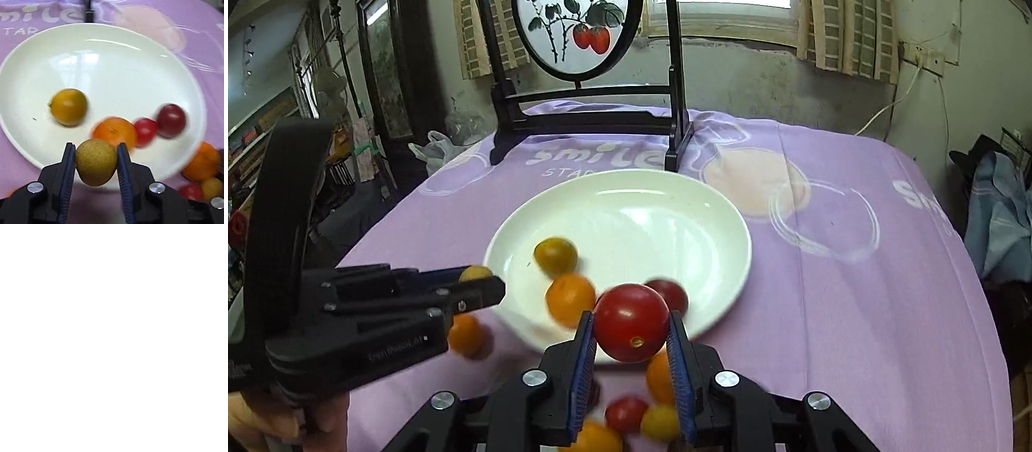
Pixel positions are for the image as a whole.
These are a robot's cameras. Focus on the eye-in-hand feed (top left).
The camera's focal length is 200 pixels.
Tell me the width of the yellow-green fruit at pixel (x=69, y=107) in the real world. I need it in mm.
That'd be about 39 mm.
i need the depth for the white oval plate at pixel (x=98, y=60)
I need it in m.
Close to 0.298 m.
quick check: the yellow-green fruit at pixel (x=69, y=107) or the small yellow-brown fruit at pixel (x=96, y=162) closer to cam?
The small yellow-brown fruit is closer.
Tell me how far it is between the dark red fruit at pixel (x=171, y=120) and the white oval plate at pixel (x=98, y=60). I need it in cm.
I get 14.4 cm.
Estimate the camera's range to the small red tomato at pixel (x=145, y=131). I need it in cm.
20.1 cm.
